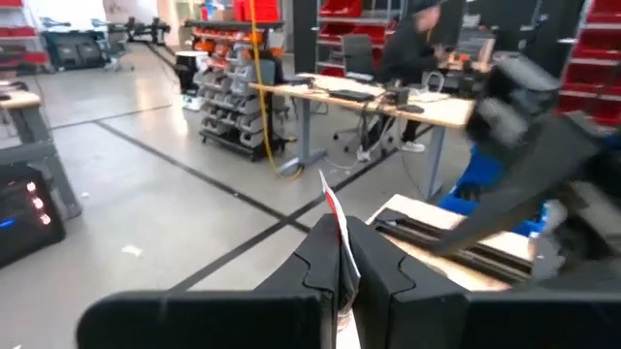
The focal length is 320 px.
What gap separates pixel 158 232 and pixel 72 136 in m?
2.440

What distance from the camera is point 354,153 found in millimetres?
3327

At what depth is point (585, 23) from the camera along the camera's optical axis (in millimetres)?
3297

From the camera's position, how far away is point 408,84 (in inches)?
98.85

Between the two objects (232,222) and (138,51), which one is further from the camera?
(138,51)

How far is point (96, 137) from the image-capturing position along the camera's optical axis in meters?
3.606

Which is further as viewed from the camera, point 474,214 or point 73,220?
point 73,220

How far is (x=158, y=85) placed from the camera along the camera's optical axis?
18.361ft

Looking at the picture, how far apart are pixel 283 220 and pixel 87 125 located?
10.804ft

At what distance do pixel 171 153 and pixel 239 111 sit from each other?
2.993ft

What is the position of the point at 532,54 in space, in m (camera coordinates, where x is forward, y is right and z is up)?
(3.698, 2.608, 1.460)

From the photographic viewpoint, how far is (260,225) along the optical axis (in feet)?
7.172

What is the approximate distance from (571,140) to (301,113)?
9.082 feet

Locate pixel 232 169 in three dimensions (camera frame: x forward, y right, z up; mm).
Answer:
(2980, -764, 78)

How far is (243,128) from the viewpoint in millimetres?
2973

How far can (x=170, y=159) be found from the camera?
10.220 ft

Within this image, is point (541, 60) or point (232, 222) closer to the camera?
point (232, 222)

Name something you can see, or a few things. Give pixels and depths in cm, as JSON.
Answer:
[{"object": "thin white-and-red strip", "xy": [341, 221], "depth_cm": 9.8}]
